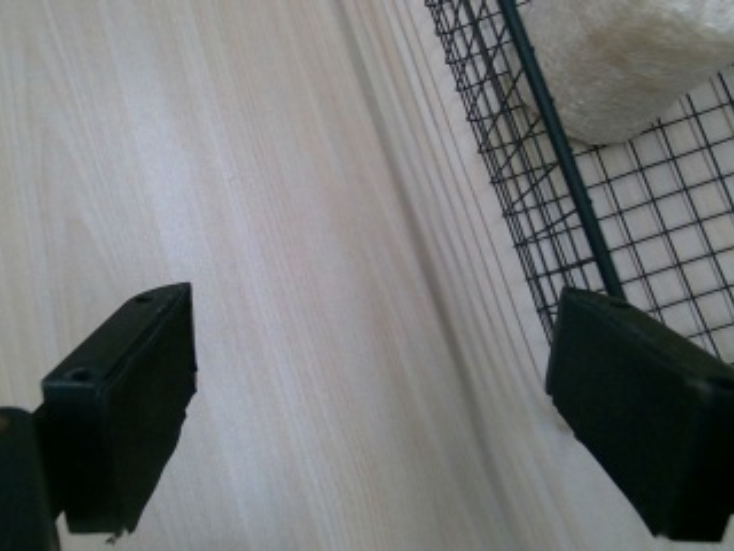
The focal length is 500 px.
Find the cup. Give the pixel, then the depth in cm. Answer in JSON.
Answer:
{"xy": [638, 58], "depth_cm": 14.5}

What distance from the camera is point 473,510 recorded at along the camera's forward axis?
19.1 centimetres

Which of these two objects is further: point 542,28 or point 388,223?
point 388,223

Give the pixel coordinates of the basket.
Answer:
[569,216]

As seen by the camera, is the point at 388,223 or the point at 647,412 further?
the point at 388,223

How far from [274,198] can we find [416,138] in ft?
0.207

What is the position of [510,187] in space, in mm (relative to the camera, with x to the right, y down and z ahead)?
(56, -35, 203)

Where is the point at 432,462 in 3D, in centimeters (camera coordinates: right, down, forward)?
(2.5, 7.2, 19.4)

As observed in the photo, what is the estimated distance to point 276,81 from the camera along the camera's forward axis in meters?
0.210

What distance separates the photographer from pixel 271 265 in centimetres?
20.3

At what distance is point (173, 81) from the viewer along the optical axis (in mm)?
212

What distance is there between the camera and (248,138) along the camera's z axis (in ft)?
0.683

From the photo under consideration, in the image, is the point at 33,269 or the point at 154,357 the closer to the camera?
the point at 154,357

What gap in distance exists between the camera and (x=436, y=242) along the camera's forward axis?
0.201 metres

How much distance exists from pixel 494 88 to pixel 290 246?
10.4 centimetres

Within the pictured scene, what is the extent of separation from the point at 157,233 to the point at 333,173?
0.079 metres

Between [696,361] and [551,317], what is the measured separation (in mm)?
125

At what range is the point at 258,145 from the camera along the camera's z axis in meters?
0.208

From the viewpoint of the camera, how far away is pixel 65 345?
20.3cm
